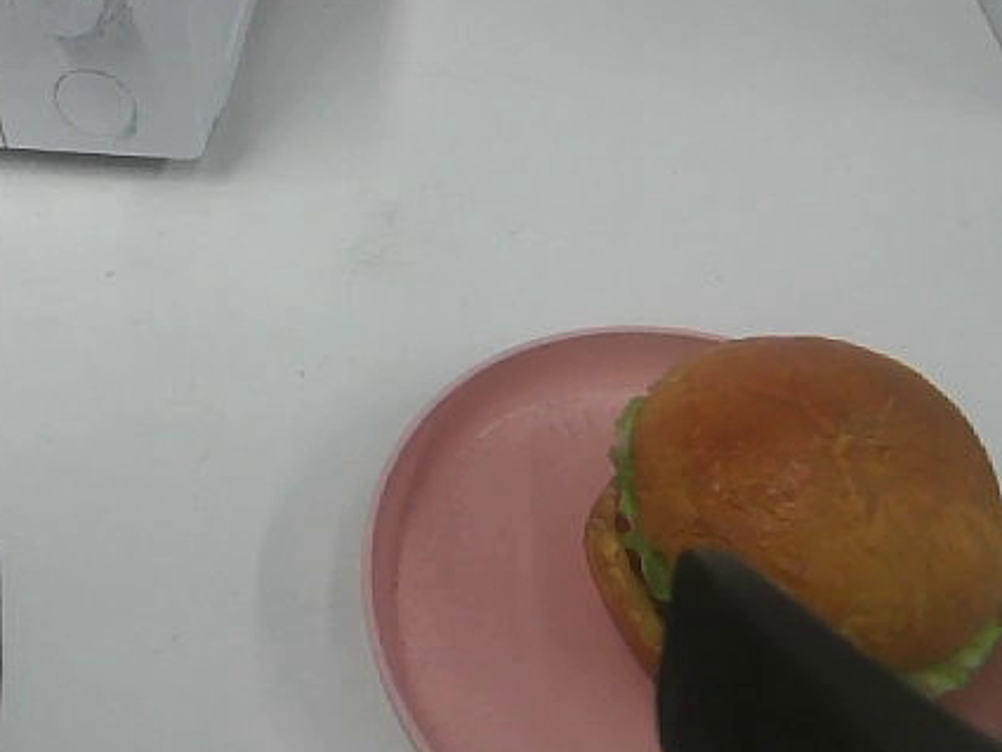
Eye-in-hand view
Q1. Where the round button at pixel (x=93, y=102) currently is, that's where the pink plate at pixel (x=517, y=687) should go; what's the move in the camera's left/right, up/down and forward/back directions? A rough figure will do.
A1. 163 millimetres to the left; 209 millimetres up; 145 millimetres forward

Q2. The round button narrower than 70 millimetres? Write 1 for yes and 0 for no.
A2. 1

Q3. For moving the round button to the burger, state the direction in the image: up or down.
A3. down

Q4. Taking the burger as the fixed target, in which direction, right or left, must the round button travel within the frame?
A4. right

